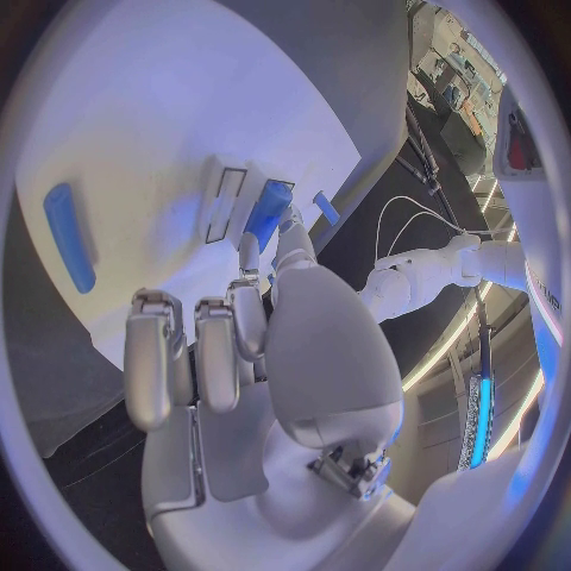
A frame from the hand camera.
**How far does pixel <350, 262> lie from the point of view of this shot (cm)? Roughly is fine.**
Maybe 72 cm.

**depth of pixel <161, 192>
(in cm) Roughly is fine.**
Estimated at 7 cm.

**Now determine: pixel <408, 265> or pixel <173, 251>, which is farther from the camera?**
It's pixel <408, 265>.

